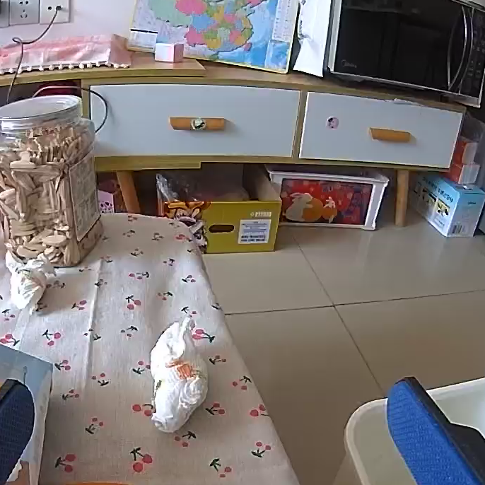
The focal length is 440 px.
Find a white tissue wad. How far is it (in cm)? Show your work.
Pixel: (179, 371)
Edge pixels: (152, 375), (206, 373)
Apparent span = √((206 − 152)² + (375 − 373)²) = 54 px
True span ≈ 3.6 cm
Depth = focal length × true span / apparent span = 440 × 3.6 / 54 = 29.3 cm
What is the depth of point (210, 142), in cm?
96.2
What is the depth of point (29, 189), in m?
0.37
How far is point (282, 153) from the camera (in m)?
1.01
